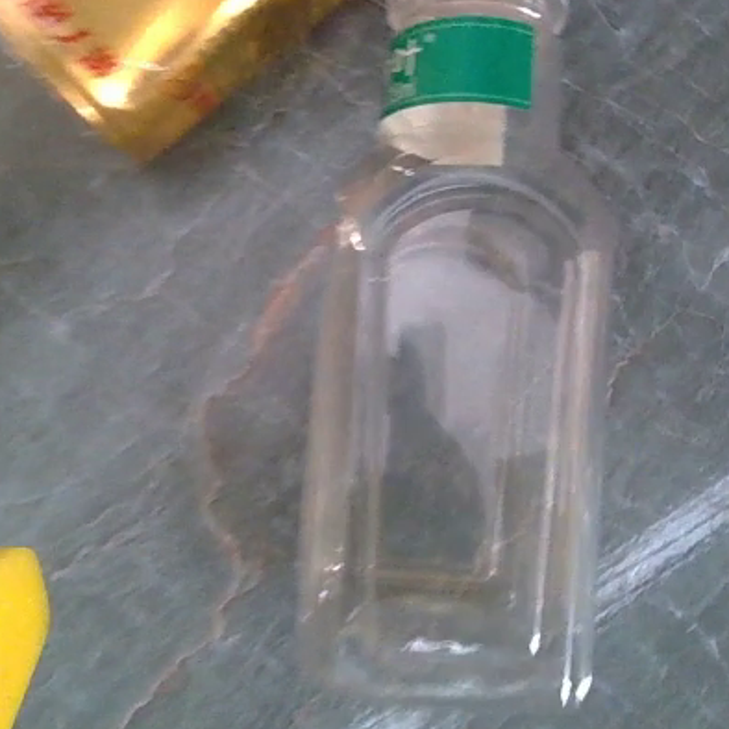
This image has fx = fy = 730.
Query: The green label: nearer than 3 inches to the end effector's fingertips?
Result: No
